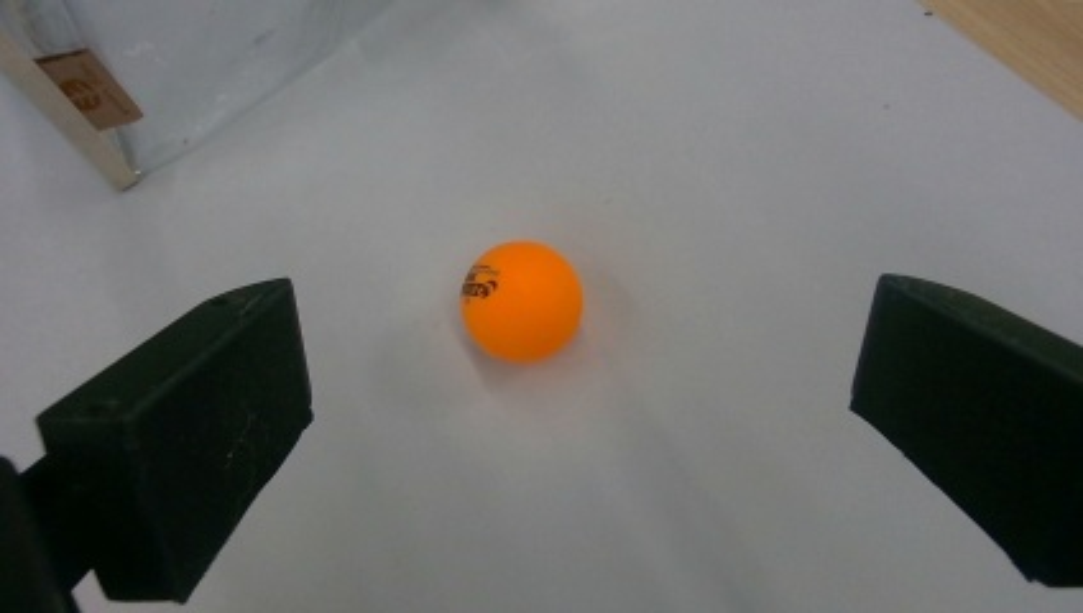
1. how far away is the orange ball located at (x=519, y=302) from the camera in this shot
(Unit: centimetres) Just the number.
16.7
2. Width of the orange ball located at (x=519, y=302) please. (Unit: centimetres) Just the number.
3.8
